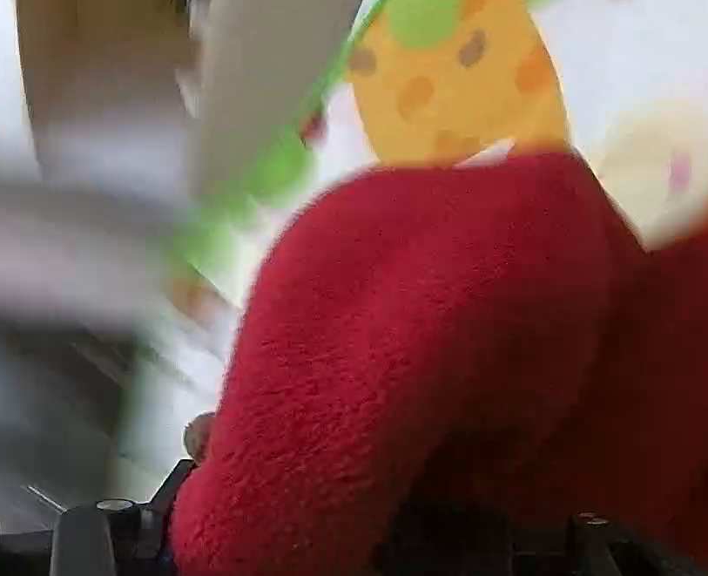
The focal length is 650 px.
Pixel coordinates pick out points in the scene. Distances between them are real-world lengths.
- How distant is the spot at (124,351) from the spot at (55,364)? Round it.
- 0.3 meters.
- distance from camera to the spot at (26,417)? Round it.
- 2.5 meters.
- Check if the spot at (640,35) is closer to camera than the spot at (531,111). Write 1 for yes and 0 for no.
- 1
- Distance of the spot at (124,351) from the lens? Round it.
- 2.7 meters.
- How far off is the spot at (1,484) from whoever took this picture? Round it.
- 2.3 meters.
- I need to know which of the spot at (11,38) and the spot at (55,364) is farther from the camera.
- The spot at (55,364).
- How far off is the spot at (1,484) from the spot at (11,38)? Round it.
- 1.8 meters.
